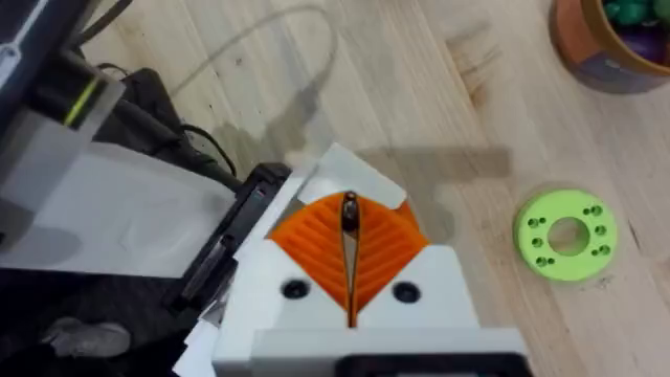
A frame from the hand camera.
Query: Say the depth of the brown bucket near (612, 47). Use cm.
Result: Roughly 28 centimeters
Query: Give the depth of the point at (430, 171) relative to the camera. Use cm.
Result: Roughly 38 centimeters
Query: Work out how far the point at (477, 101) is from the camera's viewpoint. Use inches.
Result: Roughly 15 inches
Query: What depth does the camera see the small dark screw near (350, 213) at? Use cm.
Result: Roughly 16 centimeters
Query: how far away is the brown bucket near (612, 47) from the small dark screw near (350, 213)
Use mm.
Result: Roughly 251 millimeters
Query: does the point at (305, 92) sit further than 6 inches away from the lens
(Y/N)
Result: Y
